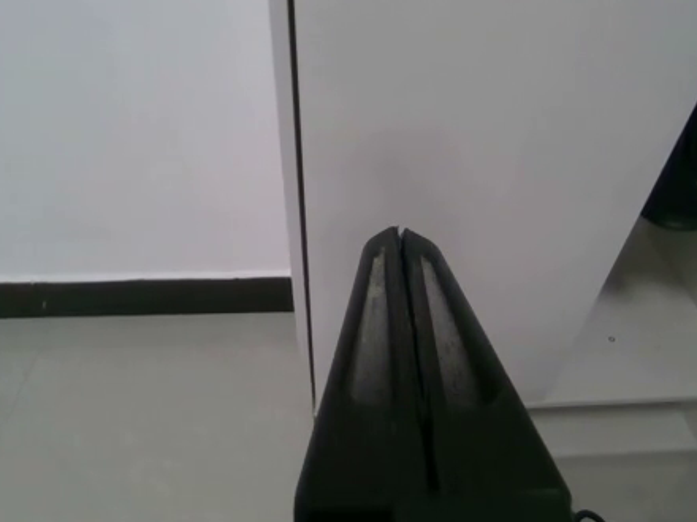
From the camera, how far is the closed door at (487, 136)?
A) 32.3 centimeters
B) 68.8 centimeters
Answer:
A
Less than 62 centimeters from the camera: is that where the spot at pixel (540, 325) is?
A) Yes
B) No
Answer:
A
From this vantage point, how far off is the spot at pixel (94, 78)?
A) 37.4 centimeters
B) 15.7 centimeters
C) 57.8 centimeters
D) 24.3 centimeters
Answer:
C
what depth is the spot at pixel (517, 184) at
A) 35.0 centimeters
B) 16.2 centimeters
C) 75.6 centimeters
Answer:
A
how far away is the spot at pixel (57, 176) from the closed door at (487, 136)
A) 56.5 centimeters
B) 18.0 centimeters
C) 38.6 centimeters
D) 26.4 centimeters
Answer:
A
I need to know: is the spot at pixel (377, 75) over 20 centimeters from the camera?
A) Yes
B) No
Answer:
A
